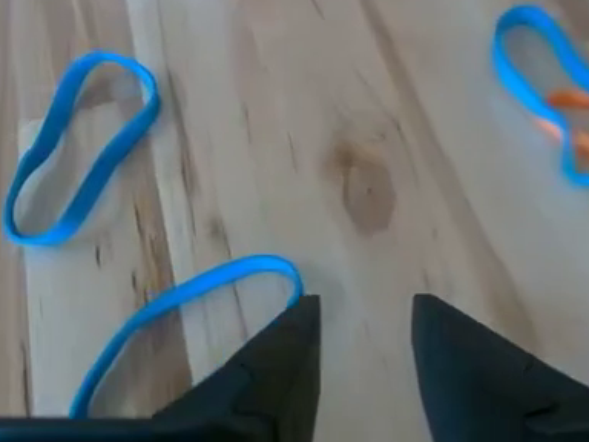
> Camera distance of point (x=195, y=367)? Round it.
Relative to the camera, point (x=195, y=367) sits at a depth of 0.14 m.
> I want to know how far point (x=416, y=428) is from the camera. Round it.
Looking through the camera, point (x=416, y=428) is about 0.13 m away.
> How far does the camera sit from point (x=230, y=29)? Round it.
Measured from the camera, point (x=230, y=29) is 0.19 m away.
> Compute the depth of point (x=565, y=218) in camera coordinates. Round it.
The z-distance from the camera to point (x=565, y=218) is 0.15 m.
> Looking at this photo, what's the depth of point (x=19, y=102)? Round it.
Seen from the camera, point (x=19, y=102) lies at a depth of 0.18 m.
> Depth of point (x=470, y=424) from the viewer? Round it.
Point (x=470, y=424) sits 0.07 m from the camera.
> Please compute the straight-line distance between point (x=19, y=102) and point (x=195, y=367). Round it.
Taking depth into account, point (x=19, y=102) and point (x=195, y=367) are 0.12 m apart.
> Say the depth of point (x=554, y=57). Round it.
From where the picture was taken, point (x=554, y=57) is about 0.18 m away.
